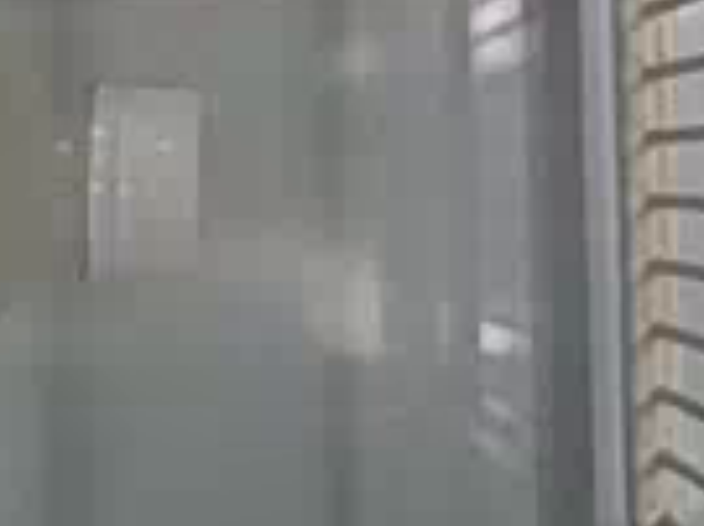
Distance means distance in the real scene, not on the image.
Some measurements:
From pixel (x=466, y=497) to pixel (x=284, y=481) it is 0.054 m.
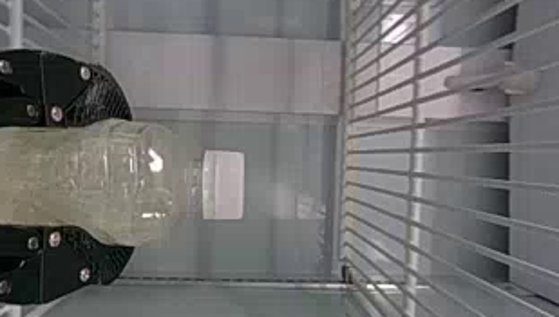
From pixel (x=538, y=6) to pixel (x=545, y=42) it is 0.044 m.
